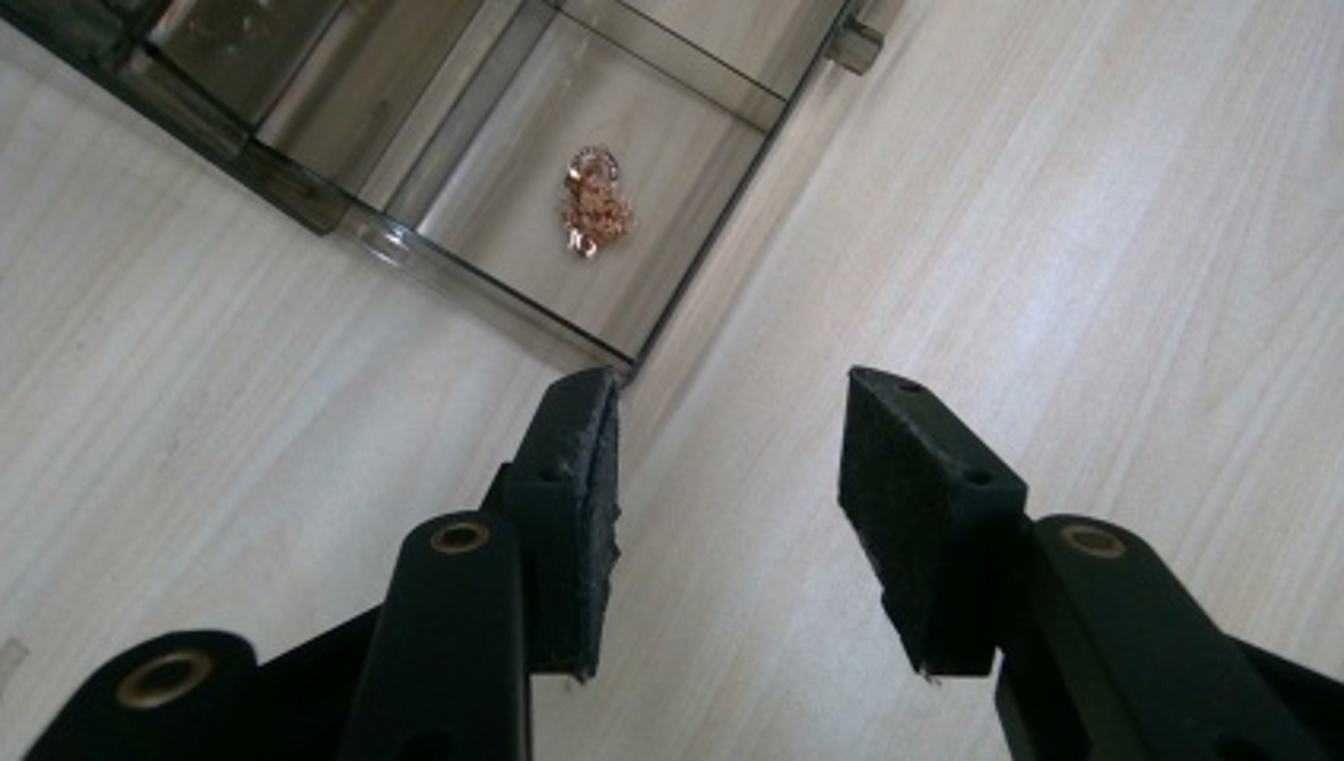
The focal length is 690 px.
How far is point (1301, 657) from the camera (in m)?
0.170
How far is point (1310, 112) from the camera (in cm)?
18.6
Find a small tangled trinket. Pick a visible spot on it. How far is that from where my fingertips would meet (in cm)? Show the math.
Where the fingertips would meet: at (731, 426), depth ≈ 11.4 cm
Small tangled trinket: at (594, 210), depth ≈ 16.9 cm
Ahead = object depth − fingertip depth = 16.9 − 11.4 = 5.5 cm
Right of the fingertips ≈ -2.9 cm
Down from the fingertips ≈ -4.9 cm
Total distance = √(ahead² + right² + down²) = √(5.5² + (-2.9)² + (-4.9)²) = 7.9 cm
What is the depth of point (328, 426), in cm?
16.5
